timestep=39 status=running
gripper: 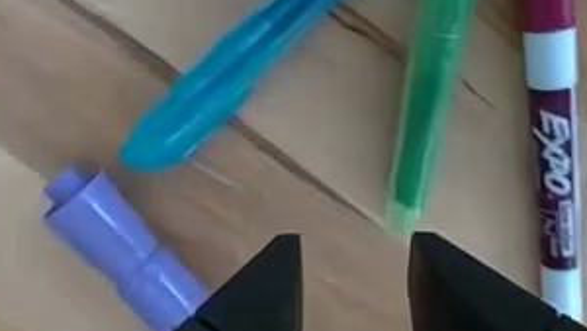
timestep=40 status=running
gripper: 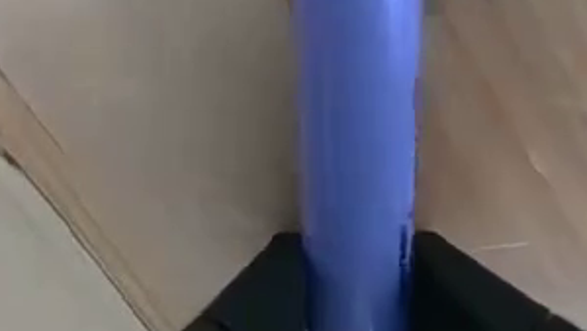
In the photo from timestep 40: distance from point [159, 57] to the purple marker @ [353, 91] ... 0.03 m.
